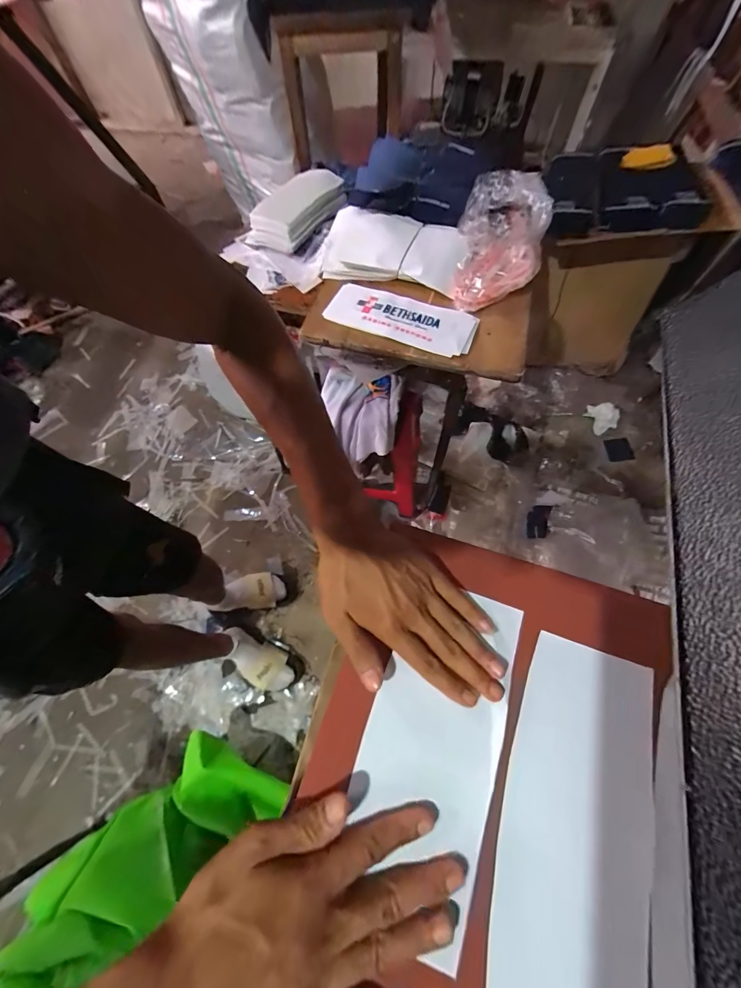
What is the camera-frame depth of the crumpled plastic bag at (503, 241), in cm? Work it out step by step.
Edge pixels: (498, 170), (485, 307)
True span parallel to the image plane ≈ 25.1 cm
Span in pixels = √((498 − 485)² + (307 − 170)²) = 138 px
Focal length ≈ 350 px
Depth = focal length × true span / span in pixels = 350 × 25.1 / 138 = 63.7 cm
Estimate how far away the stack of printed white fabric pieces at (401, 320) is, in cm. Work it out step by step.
Edge pixels: (330, 301), (472, 342)
True span parallel to the image plane ≈ 27.5 cm
Span in pixels = √((472 − 330)² + (342 − 301)²) = 148 px
Depth = focal length × true span / span in pixels = 350 × 27.5 / 148 = 65.0 cm
